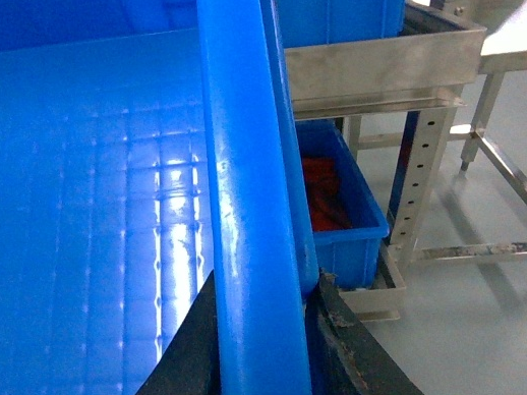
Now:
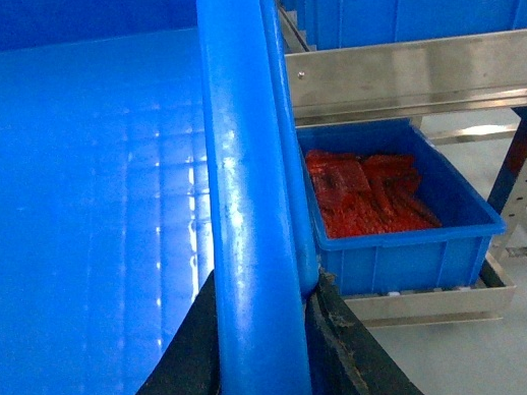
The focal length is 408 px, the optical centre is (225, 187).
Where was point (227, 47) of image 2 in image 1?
moved
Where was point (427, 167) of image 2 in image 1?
[340, 170]
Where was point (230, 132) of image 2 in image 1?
moved
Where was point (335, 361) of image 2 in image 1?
on the gripper
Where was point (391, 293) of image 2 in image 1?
hidden
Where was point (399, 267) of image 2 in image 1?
hidden
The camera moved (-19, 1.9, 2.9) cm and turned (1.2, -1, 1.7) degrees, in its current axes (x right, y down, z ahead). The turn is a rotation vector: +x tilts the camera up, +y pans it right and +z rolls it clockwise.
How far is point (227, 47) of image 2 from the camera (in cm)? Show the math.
In image 1: it moved, so can't triangulate
Depth ≈ 9.4 cm
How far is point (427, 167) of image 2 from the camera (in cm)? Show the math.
In image 1: (340, 170)
Lens distortion: small
Corrected for the turn = (340, 170) rotated by (-1.2, 1, -1.7) degrees = (347, 175)
Disparity in x = 347 − 427 = -80 px
Pixels from centre = 347 − 225 = 122 px
Depth = (focal length × move right − pixels from centre × move ahead) / disparity = (408 × (-19) − 122 × 2.9) / (-80) = (-7752 − 353.8) / (-80) = -8105.8 / (-80) = 101.3 cm
